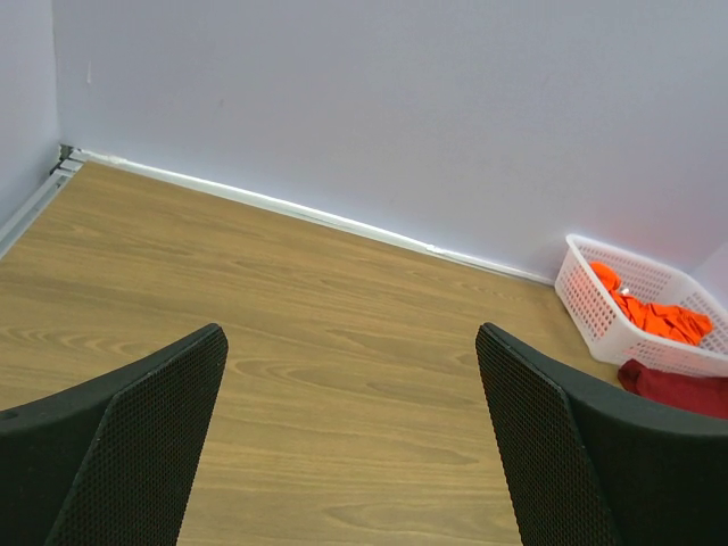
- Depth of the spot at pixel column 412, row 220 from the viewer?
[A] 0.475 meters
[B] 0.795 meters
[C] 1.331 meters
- [B] 0.795 meters
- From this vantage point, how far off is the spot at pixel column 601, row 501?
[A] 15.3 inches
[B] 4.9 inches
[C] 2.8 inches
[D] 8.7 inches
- [C] 2.8 inches
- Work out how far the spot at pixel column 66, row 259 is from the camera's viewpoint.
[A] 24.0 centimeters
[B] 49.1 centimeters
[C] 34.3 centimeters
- [B] 49.1 centimeters
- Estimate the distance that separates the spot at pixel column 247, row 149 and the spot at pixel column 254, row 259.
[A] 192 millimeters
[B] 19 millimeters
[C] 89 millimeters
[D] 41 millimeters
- [A] 192 millimeters
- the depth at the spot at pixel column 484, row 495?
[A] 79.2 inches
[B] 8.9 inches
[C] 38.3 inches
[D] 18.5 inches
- [D] 18.5 inches
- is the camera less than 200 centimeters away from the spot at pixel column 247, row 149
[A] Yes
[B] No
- [A] Yes
